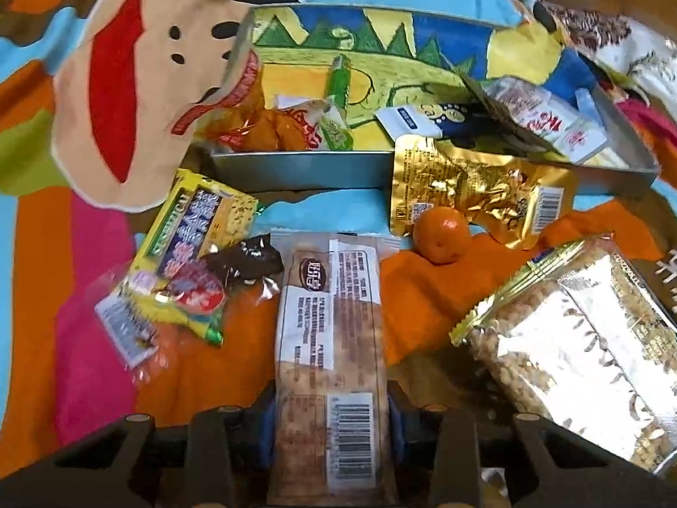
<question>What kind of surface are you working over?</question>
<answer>It is a brightly coloured, patterned cloth or blanket.</answer>
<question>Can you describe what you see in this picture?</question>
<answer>Several packaged snacks and a small orange fruit lie on a colourful cloth beside an open box holding more items, with my dark gripper at the bottom of the view.</answer>
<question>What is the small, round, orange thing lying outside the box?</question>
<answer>A small citrus fruit, like a tangerine.</answer>
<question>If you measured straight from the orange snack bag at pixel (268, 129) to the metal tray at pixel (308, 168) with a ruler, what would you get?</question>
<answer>3.7 cm.</answer>
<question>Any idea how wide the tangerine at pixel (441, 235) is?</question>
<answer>3.5 cm.</answer>
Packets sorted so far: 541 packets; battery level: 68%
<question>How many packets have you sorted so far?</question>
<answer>541 packets</answer>
